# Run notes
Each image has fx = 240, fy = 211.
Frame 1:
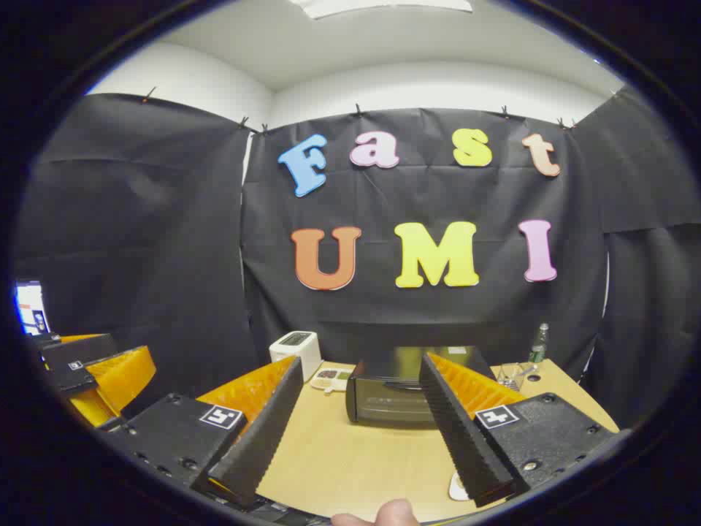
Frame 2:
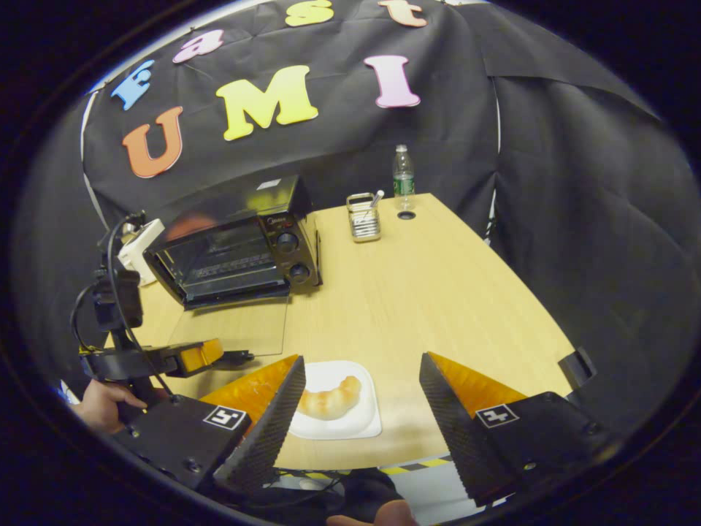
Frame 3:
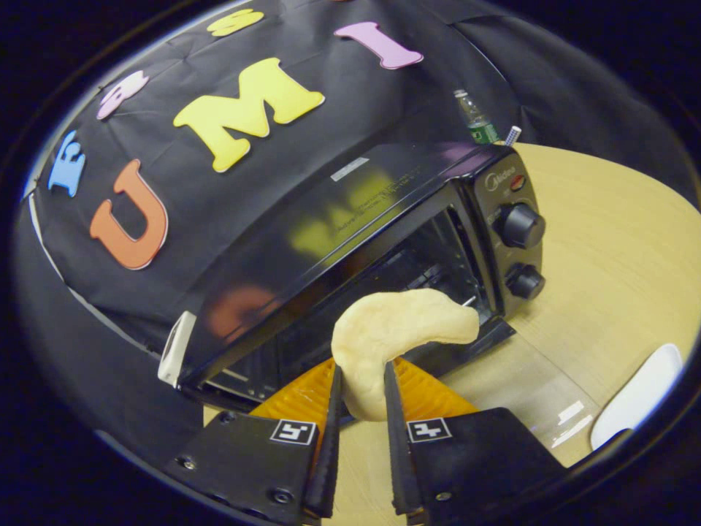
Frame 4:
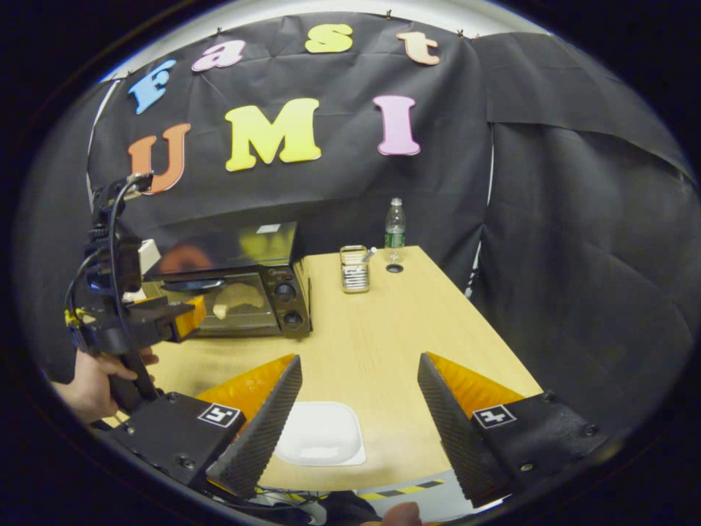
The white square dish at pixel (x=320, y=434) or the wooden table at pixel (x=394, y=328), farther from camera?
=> The wooden table
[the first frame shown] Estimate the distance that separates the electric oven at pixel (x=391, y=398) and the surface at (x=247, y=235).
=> 1.003 metres
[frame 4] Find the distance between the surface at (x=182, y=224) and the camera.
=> 0.794 metres
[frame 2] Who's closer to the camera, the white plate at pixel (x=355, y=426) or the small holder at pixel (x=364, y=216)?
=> The white plate
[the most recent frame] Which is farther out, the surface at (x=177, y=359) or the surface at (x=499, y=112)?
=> The surface at (x=499, y=112)
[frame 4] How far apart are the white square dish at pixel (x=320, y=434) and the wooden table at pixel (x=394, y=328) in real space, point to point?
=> 0.283 metres
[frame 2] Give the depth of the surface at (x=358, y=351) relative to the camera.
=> 0.332 metres
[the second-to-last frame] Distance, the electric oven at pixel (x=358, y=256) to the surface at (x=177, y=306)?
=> 0.736 metres
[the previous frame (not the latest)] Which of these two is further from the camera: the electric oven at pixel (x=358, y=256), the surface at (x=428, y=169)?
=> The surface at (x=428, y=169)
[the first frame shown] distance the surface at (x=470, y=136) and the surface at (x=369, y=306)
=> 1.090 metres
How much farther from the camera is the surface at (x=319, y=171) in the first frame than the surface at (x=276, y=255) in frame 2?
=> 0.680 metres
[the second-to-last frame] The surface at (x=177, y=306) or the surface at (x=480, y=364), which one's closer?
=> The surface at (x=480, y=364)
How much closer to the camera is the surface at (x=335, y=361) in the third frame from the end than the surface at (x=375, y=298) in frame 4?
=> 0.246 metres
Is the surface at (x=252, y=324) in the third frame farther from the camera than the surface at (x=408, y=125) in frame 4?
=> No
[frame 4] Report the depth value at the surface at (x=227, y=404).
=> 0.075 metres
